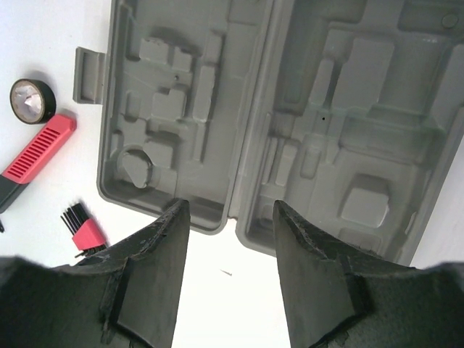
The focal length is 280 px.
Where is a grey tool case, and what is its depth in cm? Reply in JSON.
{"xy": [321, 105], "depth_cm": 19.3}
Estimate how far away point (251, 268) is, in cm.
24.9
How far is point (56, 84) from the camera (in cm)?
26.8
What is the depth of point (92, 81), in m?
0.22
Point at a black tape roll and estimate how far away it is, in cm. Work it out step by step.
Position in the image: (32, 101)
Edge pixels: (10, 101), (55, 101)
Size in the image = 55 - 10 = 45 px
True size: about 4.5 cm
Distance from the camera = focal length * true size / size in the image = 280 * 4.5 / 45 = 28.0 cm
